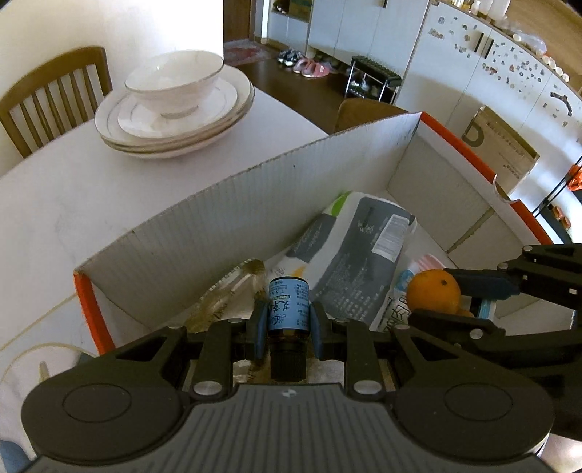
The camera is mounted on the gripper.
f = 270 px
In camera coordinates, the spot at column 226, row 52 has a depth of 214 cm.
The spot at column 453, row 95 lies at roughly 128 cm from the camera.
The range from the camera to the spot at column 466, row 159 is 19 cm.
